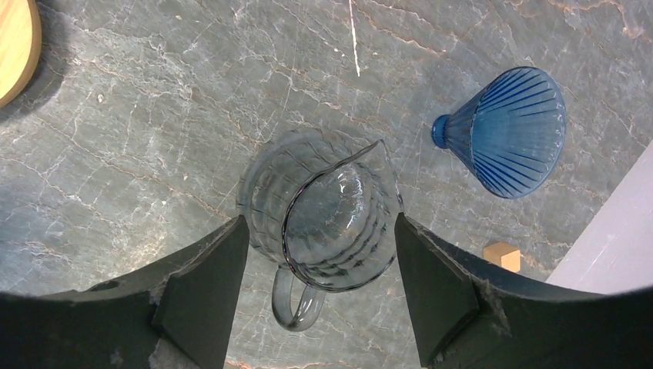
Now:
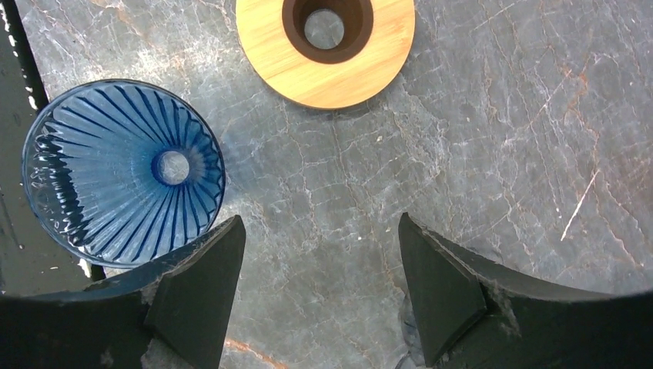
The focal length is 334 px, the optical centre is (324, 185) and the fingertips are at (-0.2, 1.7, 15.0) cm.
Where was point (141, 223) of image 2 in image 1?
out of view
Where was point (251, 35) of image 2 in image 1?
out of view
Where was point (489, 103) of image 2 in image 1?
out of view
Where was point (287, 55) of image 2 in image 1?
out of view
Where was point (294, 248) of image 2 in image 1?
[108, 254]
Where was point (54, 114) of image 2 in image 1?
out of view
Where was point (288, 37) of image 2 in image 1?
out of view
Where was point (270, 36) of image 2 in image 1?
out of view
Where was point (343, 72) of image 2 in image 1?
out of view
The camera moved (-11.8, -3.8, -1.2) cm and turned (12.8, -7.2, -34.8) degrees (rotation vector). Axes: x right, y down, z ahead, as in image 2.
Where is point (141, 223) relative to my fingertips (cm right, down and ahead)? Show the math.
In image 1: out of view, so can't triangulate
Depth by eye ~ 20.3 cm
Right of the camera ~ -11.3 cm
Down from the camera ~ 2.3 cm
Offset = (right, down, depth) - fingertips = (-11.3, 2.3, 20.3) - (-0.2, 1.7, 15.0) = (-11.1, 0.6, 5.3) cm
Between the fingers? no
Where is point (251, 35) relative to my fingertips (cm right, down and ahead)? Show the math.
In image 1: out of view, so can't triangulate
Depth by eye ~ 21.5 cm
Right of the camera = (x - centre x) * depth / focal length = (251 - 324) * 21.5 / 334 = -4.7 cm
Down from the camera = (y - centre y) * depth / focal length = (35 - 185) * 21.5 / 334 = -9.7 cm
Offset = (right, down, depth) - fingertips = (-4.7, -9.7, 21.5) - (-0.2, 1.7, 15.0) = (-4.5, -11.4, 6.5) cm
Between the fingers? no
